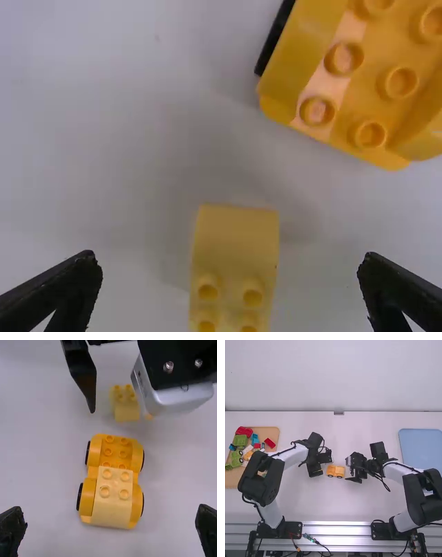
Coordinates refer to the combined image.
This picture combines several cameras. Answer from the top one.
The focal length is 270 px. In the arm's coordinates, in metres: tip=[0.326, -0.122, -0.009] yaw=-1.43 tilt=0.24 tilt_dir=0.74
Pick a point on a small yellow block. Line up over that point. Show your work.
Small yellow block: at (237, 238)
Where the gripper would land: (228, 266)
Offset right in the image ≈ 0.002 m
Offset up in the image ≈ 0.010 m
Image right, in the arm's axes = (cos(yaw), sin(yaw)) = (cos(-1.43), sin(-1.43)) = (0.140, -0.990)
Image up, in the arm's axes = (-sin(yaw), cos(yaw)) = (0.990, 0.140)
Move = offset right × image right + offset up × image up = 0.002 × (0.140, -0.990) + 0.010 × (0.990, 0.140) = (0.010, -0.001) m
New position = tip + move = (0.326, -0.122) + (0.010, -0.001) = (0.336, -0.123) m
Length of the move = √(0.010² + (-0.001)²) = 0.010 m
Lined up to begin with (within 0.02 m)? 0.010 < 0.02, so yes
